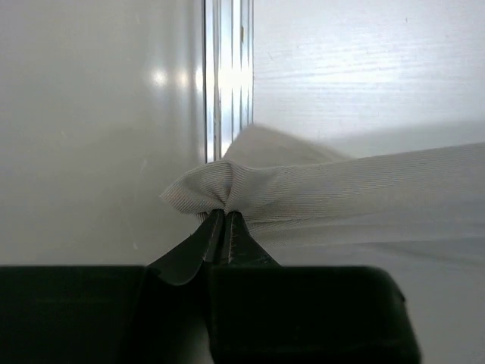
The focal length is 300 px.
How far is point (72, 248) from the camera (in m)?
0.39
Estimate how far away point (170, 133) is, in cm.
33.5
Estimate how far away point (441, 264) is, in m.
0.30
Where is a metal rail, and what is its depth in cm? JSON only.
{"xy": [226, 76], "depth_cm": 31.9}
